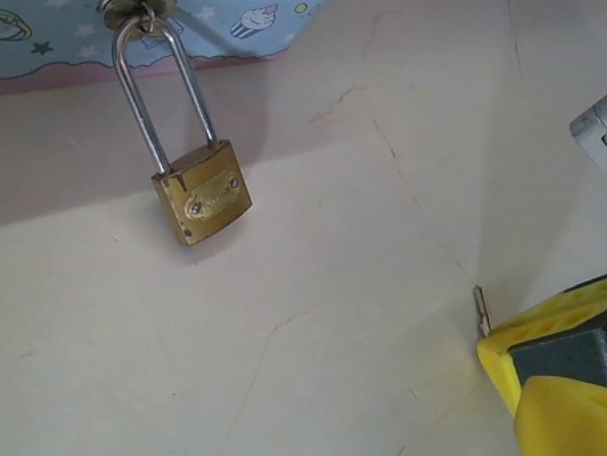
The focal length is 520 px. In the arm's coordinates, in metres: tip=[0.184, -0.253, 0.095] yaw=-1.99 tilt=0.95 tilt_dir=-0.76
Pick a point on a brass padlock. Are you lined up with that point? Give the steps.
Brass padlock: pixel (201, 189)
Going straight down, the gripper lands at: (145, 416)
Error right in the image ≈ 0.008 m
Error up in the image ≈ 0.069 m
Image right, in the arm's axes = (cos(yaw), sin(yaw)) = (cos(-1.99), sin(-1.99)) = (-0.407, -0.913)
Image up, in the arm's axes = (-sin(yaw), cos(yaw)) = (0.913, -0.407)
Move = error right × image right + error up × image up = 0.008 × (-0.407, -0.913) + 0.069 × (0.913, -0.407) = (0.060, -0.035) m
Goal = tip + move = (0.184, -0.253) + (0.060, -0.035) = (0.244, -0.288) m
Length of the move = √(0.060² + (-0.035)²) = 0.069 m
Lined up (within 0.02 m)? 0.069 ≥ 0.02, so no
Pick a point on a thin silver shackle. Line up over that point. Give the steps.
Thin silver shackle: pixel (121, 39)
Going straight down, the gripper lands at: (145, 416)
Error right in the image ≈ -0.026 m
Error up in the image ≈ 0.101 m
Image right, in the arm's axes = (cos(yaw), sin(yaw)) = (cos(-1.99), sin(-1.99)) = (-0.407, -0.913)
Image up, in the arm's axes = (-sin(yaw), cos(yaw)) = (0.913, -0.407)
Move = error right × image right + error up × image up = -0.026 × (-0.407, -0.913) + 0.101 × (0.913, -0.407) = (0.103, -0.017) m
Goal = tip + move = (0.184, -0.253) + (0.103, -0.017) = (0.287, -0.270) m
Length of the move = √(0.103² + (-0.017)²) = 0.104 m
Lined up before the move (within 0.02 m)? 0.104 ≥ 0.02, so no
